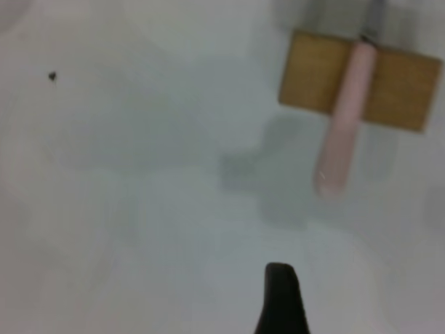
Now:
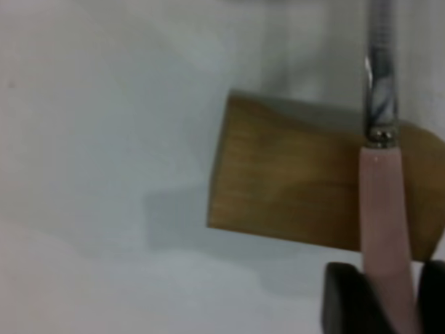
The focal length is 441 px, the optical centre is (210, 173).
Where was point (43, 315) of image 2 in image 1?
[135, 216]
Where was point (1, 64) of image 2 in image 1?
[125, 34]
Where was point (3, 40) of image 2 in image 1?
[127, 18]
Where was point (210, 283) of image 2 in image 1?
[254, 195]
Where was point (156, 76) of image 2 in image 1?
[223, 41]
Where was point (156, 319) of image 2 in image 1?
[214, 223]
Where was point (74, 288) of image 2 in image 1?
[158, 195]
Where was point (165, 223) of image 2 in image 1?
[224, 148]
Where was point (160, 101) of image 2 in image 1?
[225, 59]
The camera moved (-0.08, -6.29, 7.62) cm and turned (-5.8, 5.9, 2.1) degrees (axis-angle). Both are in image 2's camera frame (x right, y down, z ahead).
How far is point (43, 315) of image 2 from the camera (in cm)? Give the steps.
Same point in image 1: (135, 216)
Lens distortion: small
Corrected for the turn = (135, 216) rotated by (5.8, -5.9, -2.1) degrees = (89, 175)
Disparity in y = 175 − 315 = -140 px
Pixels from centre = 175 − 173 = 2 px
Depth = (focal length × move down − pixels from centre × move ahead) ÷ disparity = (441 × (-6.29) − 2 × 7.62) ÷ (-140) = (-2773.89 − 15.24) ÷ (-140) = -2789.13 ÷ (-140) = 19.9 cm
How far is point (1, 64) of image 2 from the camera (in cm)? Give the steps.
Same point in image 1: (125, 34)
Lens distortion: small
Corrected for the turn = (125, 34) rotated by (5.8, -5.9, -2.1) degrees = (66, -17)
Disparity in y = -17 − 64 = -81 px
Pixels from centre = -17 − 173 = -190 px
Depth = (focal length × move down − pixels from centre × move ahead) ÷ disparity = (441 × (-6.29) − (-190) × 7.62) ÷ (-81) = (-2773.89 − (-1447.8)) ÷ (-81) = -1326.09 ÷ (-81) = 16.4 cm
